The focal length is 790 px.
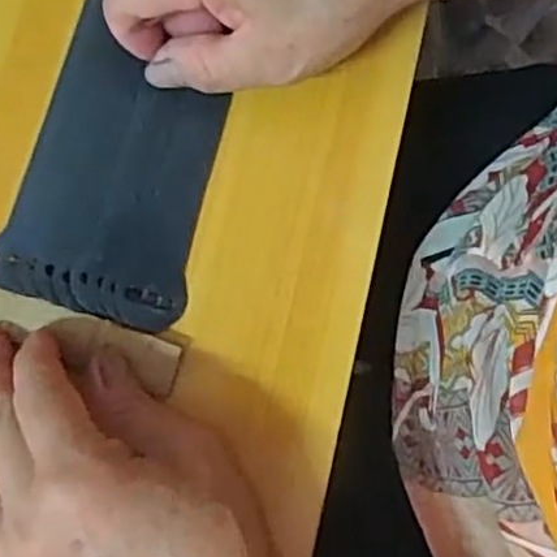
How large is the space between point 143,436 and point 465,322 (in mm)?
132

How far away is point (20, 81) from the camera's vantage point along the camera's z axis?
0.333 m

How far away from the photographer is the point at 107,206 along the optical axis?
12.71 inches

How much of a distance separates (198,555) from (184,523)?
0.010m

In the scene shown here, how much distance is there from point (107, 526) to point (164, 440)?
0.039 m

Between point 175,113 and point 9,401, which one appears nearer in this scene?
point 9,401

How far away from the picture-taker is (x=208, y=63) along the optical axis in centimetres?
29.9

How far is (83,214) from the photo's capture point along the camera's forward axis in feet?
1.048

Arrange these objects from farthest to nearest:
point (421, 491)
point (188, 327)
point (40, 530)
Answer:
1. point (421, 491)
2. point (188, 327)
3. point (40, 530)

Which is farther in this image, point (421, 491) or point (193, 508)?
point (421, 491)

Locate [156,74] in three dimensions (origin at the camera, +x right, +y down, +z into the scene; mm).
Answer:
(-49, -82, 314)

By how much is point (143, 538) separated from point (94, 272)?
4.26 inches

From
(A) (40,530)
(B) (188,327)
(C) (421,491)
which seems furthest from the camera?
(C) (421,491)

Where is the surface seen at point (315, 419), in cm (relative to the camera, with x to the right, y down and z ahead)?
(1.4, 5.4, 30.4)

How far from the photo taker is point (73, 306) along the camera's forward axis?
30.7 centimetres

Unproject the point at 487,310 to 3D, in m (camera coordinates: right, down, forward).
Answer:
(0.083, 0.012, 0.314)

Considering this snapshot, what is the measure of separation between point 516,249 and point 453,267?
0.032m

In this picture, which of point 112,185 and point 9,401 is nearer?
point 9,401

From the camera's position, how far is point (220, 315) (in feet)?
1.018

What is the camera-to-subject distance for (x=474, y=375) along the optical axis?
12.10 inches

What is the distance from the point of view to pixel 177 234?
32.1 cm

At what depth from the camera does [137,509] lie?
9.56 inches

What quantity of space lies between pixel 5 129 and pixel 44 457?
5.84 inches
